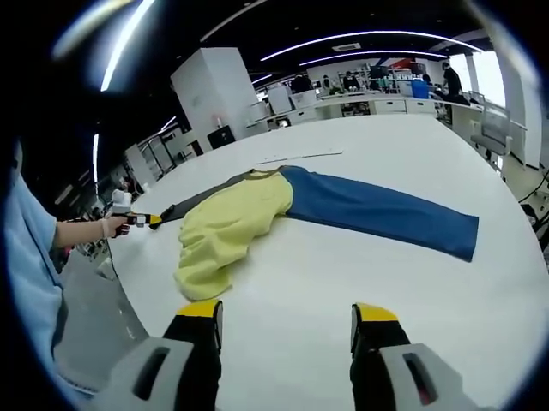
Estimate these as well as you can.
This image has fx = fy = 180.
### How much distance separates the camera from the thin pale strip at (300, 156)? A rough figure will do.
21 inches

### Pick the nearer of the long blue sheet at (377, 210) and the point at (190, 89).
the long blue sheet at (377, 210)

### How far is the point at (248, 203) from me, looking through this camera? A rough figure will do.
15 inches

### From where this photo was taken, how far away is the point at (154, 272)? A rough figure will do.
12 inches

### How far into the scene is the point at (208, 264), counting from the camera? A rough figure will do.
9 inches

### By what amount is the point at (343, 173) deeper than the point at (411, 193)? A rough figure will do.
5 inches

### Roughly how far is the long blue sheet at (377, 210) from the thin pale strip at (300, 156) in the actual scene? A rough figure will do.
14 inches

